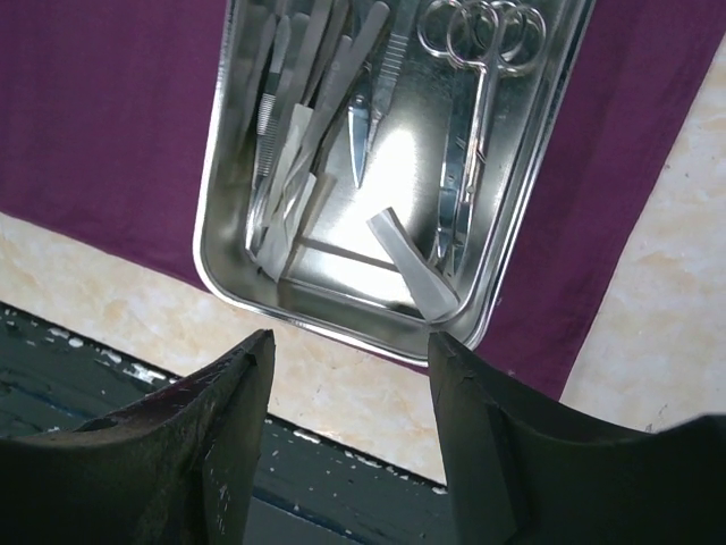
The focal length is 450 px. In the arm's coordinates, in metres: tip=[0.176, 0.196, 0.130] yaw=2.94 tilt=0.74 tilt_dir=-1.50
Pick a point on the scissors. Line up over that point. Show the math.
Scissors: at (492, 59)
Going straight down, the gripper lands at: (401, 278)
Offset right in the image ≈ 0.046 m
Offset up in the image ≈ 0.116 m
Image right, in the arm's axes = (cos(yaw), sin(yaw)) = (cos(2.94), sin(2.94)) = (-0.980, 0.200)
Image up, in the arm's axes = (-sin(yaw), cos(yaw)) = (-0.200, -0.980)
Move = offset right × image right + offset up × image up = 0.046 × (-0.980, 0.200) + 0.116 × (-0.200, -0.980) = (-0.068, -0.104) m
Target = tip + move = (0.176, 0.196) + (-0.068, -0.104) = (0.108, 0.092) m
Distance to move = √((-0.068)² + (-0.104)²) = 0.124 m
Already lined up (within 0.02 m)? 0.124 ≥ 0.02, so no
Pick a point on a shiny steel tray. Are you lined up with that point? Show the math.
Shiny steel tray: at (342, 290)
Going straight down, the gripper lands at: (401, 278)
Offset right in the image ≈ -0.037 m
Offset up in the image ≈ -0.010 m
Image right, in the arm's axes = (cos(yaw), sin(yaw)) = (cos(2.94), sin(2.94)) = (-0.980, 0.200)
Image up, in the arm's axes = (-sin(yaw), cos(yaw)) = (-0.200, -0.980)
Move = offset right × image right + offset up × image up = -0.037 × (-0.980, 0.200) + (-0.010) × (-0.200, -0.980) = (0.038, 0.002) m
Target = tip + move = (0.176, 0.196) + (0.038, 0.002) = (0.214, 0.198) m
Distance to move = √(0.038² + 0.002²) = 0.038 m
Lined up (within 0.02 m)? 0.038 ≥ 0.02, so no
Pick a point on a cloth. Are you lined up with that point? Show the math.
Cloth: at (107, 87)
Going straight down, the gripper lands at: (401, 278)
Offset right in the image ≈ -0.191 m
Offset up in the image ≈ 0.115 m
Image right, in the arm's axes = (cos(yaw), sin(yaw)) = (cos(2.94), sin(2.94)) = (-0.980, 0.200)
Image up, in the arm's axes = (-sin(yaw), cos(yaw)) = (-0.200, -0.980)
Move = offset right × image right + offset up × image up = -0.191 × (-0.980, 0.200) + 0.115 × (-0.200, -0.980) = (0.164, -0.151) m
Target = tip + move = (0.176, 0.196) + (0.164, -0.151) = (0.340, 0.045) m
Distance to move = √(0.164² + (-0.151)²) = 0.223 m
Lined up (within 0.02 m)? 0.223 ≥ 0.02, so no
